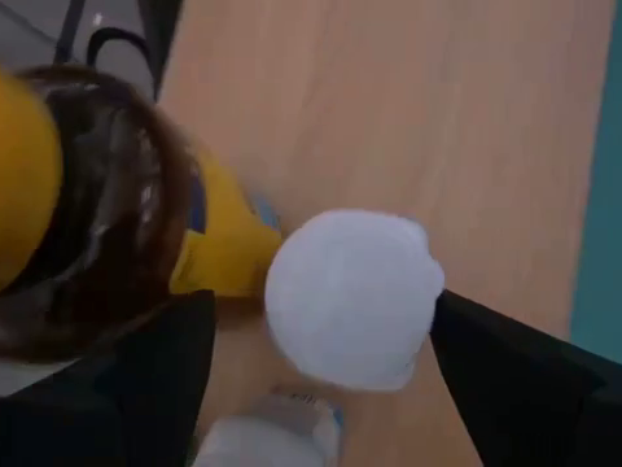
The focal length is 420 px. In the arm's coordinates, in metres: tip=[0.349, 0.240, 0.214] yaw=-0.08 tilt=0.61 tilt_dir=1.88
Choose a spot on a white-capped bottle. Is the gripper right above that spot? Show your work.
White-capped bottle: pixel (353, 299)
Where the gripper would land: (323, 310)
Error right in the picture ≈ 0.009 m
Error up in the picture ≈ 0.002 m
Picture right, in the arm's axes = (cos(yaw), sin(yaw)) = (cos(-0.08), sin(-0.08)) = (0.997, -0.080)
Picture up, in the arm's axes = (-sin(yaw), cos(yaw)) = (0.080, 0.997)
Move = error right · picture right + error up · picture up = 0.009 · (0.997, -0.080) + 0.002 · (0.080, 0.997) = (0.009, 0.001) m
New position = tip + move = (0.349, 0.240) + (0.009, 0.001) = (0.358, 0.241) m
Length of the move = √(0.009² + 0.001²) = 0.009 m
Lined up (within 0.02 m)? 0.009 < 0.02, so yes
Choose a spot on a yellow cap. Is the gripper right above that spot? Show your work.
Yellow cap: pixel (21, 195)
Where the gripper would land: (323, 310)
Error right in the picture ≈ -0.039 m
Error up in the picture ≈ 0.016 m
Picture right, in the arm's axes = (cos(yaw), sin(yaw)) = (cos(-0.08), sin(-0.08)) = (0.997, -0.080)
Picture up, in the arm's axes = (-sin(yaw), cos(yaw)) = (0.080, 0.997)
Move = error right · picture right + error up · picture up = -0.039 · (0.997, -0.080) + 0.016 · (0.080, 0.997) = (-0.038, 0.019) m
New position = tip + move = (0.349, 0.240) + (-0.038, 0.019) = (0.311, 0.259) m
Length of the move = √((-0.038)² + 0.019²) = 0.042 m
Lined up (within 0.02 m)? 0.042 ≥ 0.02, so no
